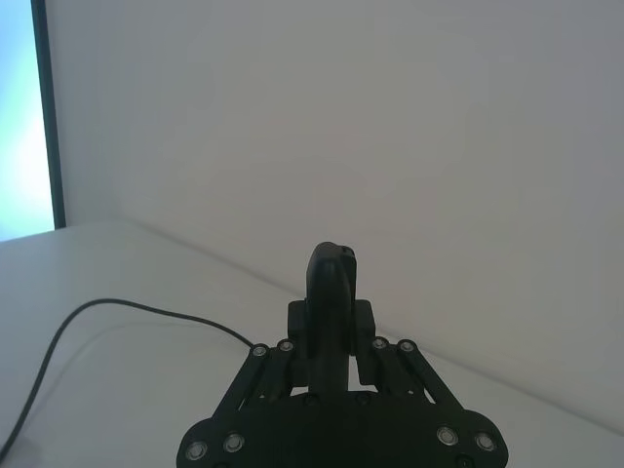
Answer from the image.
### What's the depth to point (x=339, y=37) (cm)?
41.1 centimeters

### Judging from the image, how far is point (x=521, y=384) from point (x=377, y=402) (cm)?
38.4 centimeters

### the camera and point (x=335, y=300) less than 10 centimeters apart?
No

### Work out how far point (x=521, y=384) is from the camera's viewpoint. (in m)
0.411 meters

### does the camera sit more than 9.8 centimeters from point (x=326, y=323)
Yes

